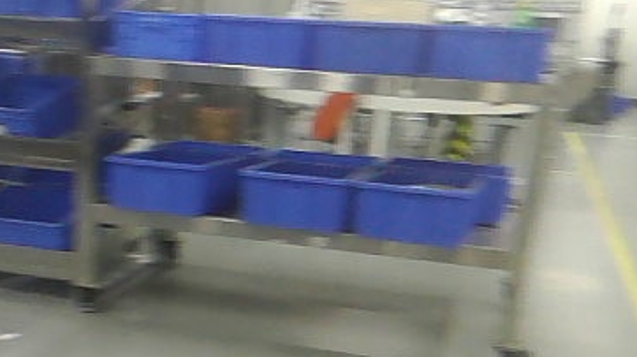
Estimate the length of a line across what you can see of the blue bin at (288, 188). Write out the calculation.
True span ≈ 36.5 cm
Edge pixels: (240, 185), (351, 194)
Span in the image = √((351 - 240)² + (194 - 185)²) = 111 px
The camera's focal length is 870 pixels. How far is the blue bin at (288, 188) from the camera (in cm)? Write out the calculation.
Depth = focal length · true span / span in the image = 870 · 36.5 / 111 = 286.1 cm
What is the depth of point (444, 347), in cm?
279.2
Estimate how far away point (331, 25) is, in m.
2.540
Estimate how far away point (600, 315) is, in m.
3.161
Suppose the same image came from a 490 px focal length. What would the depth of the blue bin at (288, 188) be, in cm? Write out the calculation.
Depth = focal length · true span / span in the image = 490 · 36.5 / 111 = 161.1 cm
